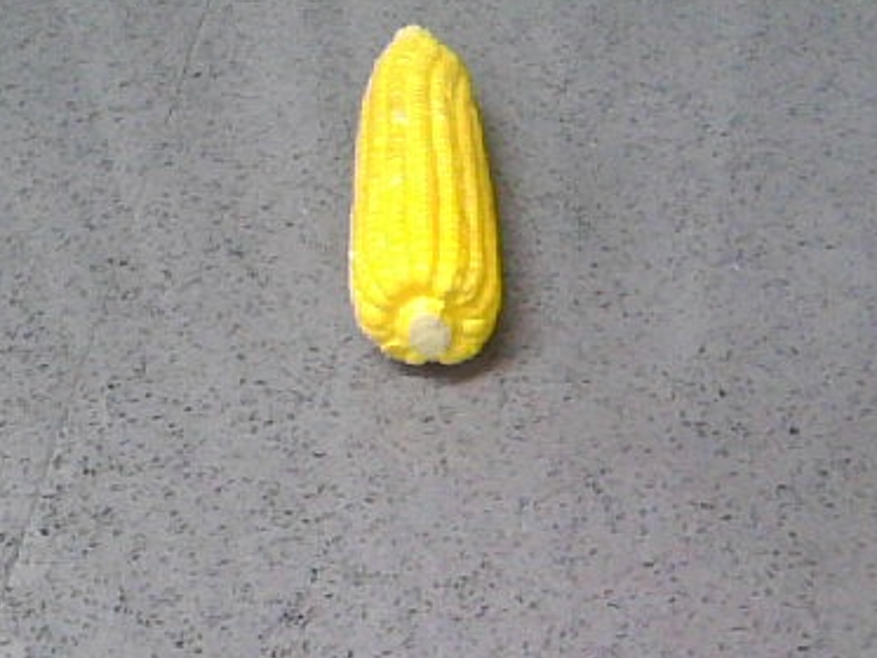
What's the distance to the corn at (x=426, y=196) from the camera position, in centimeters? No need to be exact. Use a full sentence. The estimated depth of the corn at (x=426, y=196) from the camera is 38 centimeters.
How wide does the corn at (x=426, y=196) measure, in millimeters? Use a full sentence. The real-world width of the corn at (x=426, y=196) is close to 50 millimeters.
